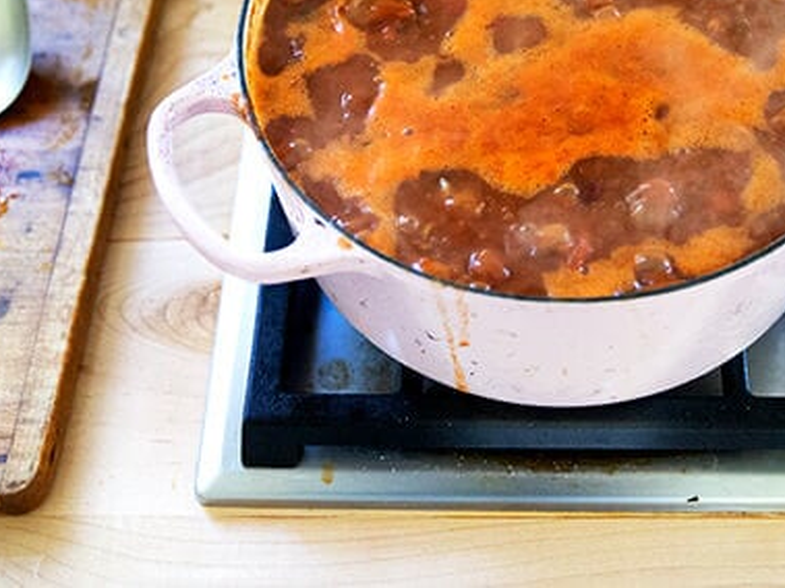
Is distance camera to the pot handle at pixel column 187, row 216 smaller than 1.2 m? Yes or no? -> yes
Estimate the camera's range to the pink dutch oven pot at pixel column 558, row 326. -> I'd say 0.828 m.
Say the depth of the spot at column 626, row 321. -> 0.831 m, roughly.
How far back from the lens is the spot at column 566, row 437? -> About 0.910 m.
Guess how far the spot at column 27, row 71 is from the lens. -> 1.013 m from the camera.
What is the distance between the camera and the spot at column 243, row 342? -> 0.948 m, roughly.
